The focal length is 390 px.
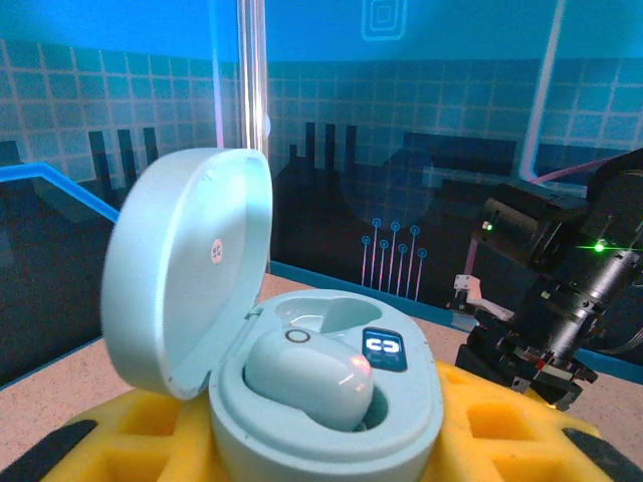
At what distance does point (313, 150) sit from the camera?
0.749 m

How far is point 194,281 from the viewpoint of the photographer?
7.2 centimetres

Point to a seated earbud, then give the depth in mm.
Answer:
(306, 377), 55 mm

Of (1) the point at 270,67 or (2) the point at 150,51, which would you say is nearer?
(2) the point at 150,51

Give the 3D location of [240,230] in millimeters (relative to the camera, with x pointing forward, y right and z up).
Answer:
(92, -19, 2)

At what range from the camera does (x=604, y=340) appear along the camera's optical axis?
580 millimetres

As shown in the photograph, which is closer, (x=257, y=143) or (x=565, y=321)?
(x=565, y=321)

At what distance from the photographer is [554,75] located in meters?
0.523

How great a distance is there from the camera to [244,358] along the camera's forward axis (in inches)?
2.53

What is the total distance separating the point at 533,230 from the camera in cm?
33.6

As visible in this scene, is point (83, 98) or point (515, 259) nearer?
point (515, 259)

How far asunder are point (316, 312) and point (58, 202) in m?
0.556

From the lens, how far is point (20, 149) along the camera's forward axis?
1.545 feet

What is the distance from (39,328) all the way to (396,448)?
631 mm

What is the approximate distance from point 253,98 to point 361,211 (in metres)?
0.302

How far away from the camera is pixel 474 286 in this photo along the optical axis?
1.356 feet

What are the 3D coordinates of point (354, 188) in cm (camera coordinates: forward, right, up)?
(72.8, 6.1, 9.7)

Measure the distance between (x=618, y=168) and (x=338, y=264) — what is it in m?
0.557
